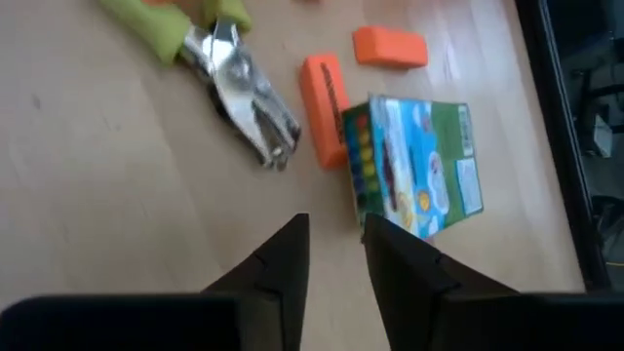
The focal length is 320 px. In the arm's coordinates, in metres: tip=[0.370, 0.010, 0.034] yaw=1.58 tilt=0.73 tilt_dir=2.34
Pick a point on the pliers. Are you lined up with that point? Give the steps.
Pliers: pixel (211, 54)
Where the gripper would land if lowered vertically: (277, 222)
Error right in the picture ≈ -0.037 m
Error up in the picture ≈ 0.068 m
Picture right, in the arm's axes = (cos(yaw), sin(yaw)) = (cos(1.58), sin(1.58)) = (-0.009, 1.000)
Picture up, in the arm's axes = (-sin(yaw), cos(yaw)) = (-1.000, -0.009)
Move = error right × picture right + error up × picture up = -0.037 × (-0.009, 1.000) + 0.068 × (-1.000, -0.009) = (-0.068, -0.038) m
Goal = tip + move = (0.370, 0.010) + (-0.068, -0.038) = (0.302, -0.028) m
Length of the move = √((-0.068)² + (-0.038)²) = 0.078 m
Lined up (within 0.02 m)? 0.078 ≥ 0.02, so no
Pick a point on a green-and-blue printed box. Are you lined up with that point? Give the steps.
Green-and-blue printed box: pixel (417, 167)
Where the gripper would land if lowered vertically: (277, 222)
Error right in the picture ≈ 0.064 m
Error up in the picture ≈ 0.028 m
Picture right, in the arm's axes = (cos(yaw), sin(yaw)) = (cos(1.58), sin(1.58)) = (-0.009, 1.000)
Picture up, in the arm's axes = (-sin(yaw), cos(yaw)) = (-1.000, -0.009)
Move = error right × picture right + error up × picture up = 0.064 × (-0.009, 1.000) + 0.028 × (-1.000, -0.009) = (-0.029, 0.064) m
Goal = tip + move = (0.370, 0.010) + (-0.029, 0.064) = (0.341, 0.074) m
Length of the move = √((-0.029)² + 0.064²) = 0.070 m
Lined up (within 0.02 m)? 0.070 ≥ 0.02, so no
